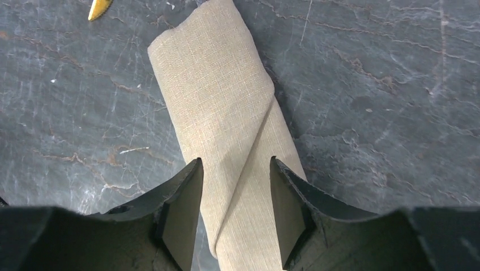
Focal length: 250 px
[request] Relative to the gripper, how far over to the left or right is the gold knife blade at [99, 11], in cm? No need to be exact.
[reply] Left 13 cm
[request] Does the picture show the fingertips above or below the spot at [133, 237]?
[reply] Above
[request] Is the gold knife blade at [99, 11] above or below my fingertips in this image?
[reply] Above
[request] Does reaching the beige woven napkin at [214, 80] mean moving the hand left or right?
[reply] Left
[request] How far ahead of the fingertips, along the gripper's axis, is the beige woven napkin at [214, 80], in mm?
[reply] 54 mm
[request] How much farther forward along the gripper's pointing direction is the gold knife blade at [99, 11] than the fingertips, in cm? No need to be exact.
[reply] 15 cm
